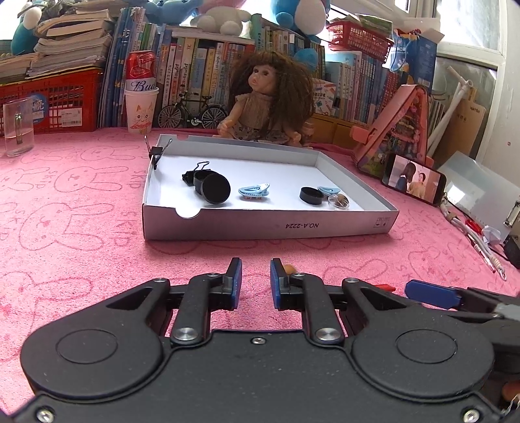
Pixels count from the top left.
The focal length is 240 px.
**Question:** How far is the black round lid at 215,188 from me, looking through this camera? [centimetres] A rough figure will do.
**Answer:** Around 26 centimetres.

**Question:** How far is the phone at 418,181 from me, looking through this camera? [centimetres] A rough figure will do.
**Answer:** Around 46 centimetres.

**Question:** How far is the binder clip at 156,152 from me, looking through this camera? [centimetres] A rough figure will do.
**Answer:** Around 28 centimetres.

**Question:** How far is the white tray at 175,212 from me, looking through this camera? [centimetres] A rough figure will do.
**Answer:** Around 18 centimetres.

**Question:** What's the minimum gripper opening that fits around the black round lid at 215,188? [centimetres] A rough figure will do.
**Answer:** Around 3 centimetres.

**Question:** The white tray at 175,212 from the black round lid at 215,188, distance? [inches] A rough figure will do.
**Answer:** Around 3 inches.

